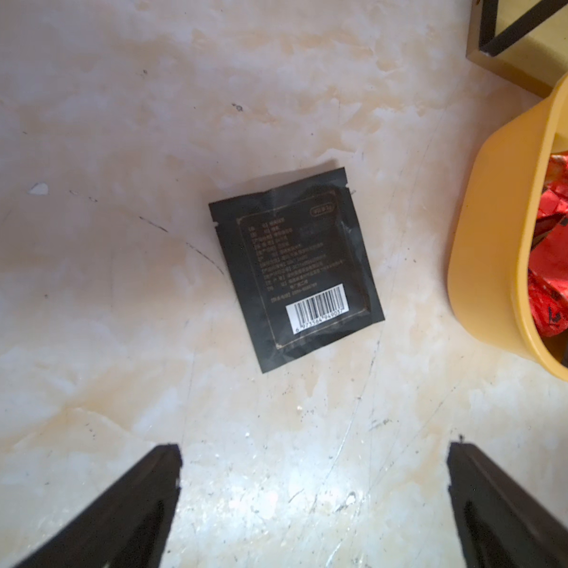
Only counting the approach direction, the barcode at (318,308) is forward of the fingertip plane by 0.09 m.
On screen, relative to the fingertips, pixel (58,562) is lower.
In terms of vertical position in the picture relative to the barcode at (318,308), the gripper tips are further down.
